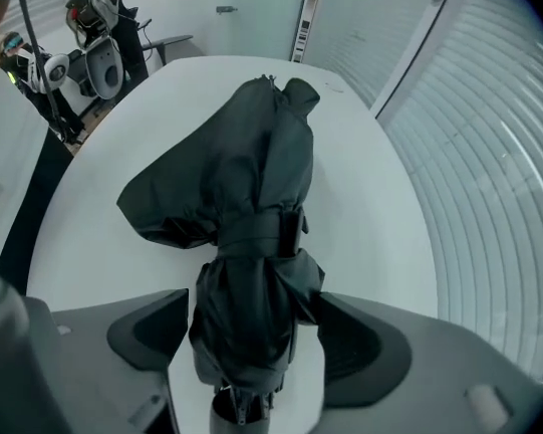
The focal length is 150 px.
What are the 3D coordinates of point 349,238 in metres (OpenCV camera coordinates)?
(0.097, 0.026, 0.178)

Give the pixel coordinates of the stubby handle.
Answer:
(234, 428)

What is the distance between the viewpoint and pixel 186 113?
0.665 ft

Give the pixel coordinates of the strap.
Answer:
(256,233)

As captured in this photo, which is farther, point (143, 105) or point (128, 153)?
point (143, 105)

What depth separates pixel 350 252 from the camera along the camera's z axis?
17.3cm

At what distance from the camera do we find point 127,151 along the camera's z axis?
0.529ft

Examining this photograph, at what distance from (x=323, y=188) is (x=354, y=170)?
0.241 feet

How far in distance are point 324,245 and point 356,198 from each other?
0.088m

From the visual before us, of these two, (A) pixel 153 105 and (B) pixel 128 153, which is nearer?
(B) pixel 128 153

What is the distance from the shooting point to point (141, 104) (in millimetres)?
199

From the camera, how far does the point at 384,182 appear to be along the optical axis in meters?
0.224

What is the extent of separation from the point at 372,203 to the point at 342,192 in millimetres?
51

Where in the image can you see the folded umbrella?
[248,208]

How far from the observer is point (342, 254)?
0.170 meters

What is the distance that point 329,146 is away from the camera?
0.229m

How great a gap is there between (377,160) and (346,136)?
7.1 centimetres

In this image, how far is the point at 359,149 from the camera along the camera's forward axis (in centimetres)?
24.3

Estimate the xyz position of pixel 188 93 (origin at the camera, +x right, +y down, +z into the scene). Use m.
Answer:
(-0.155, -0.242, 0.222)
